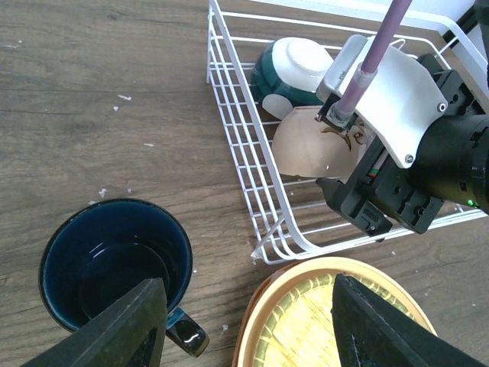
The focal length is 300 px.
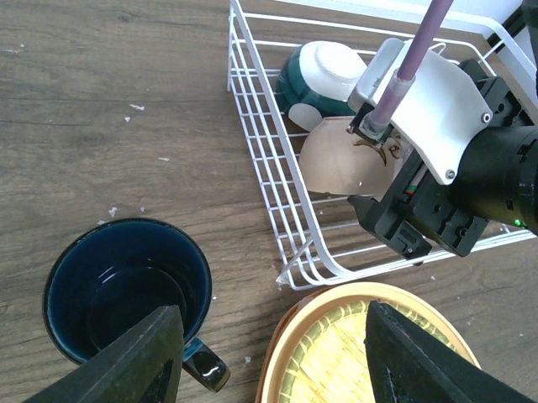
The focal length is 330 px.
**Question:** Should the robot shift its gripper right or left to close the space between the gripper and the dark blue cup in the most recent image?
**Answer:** Left.

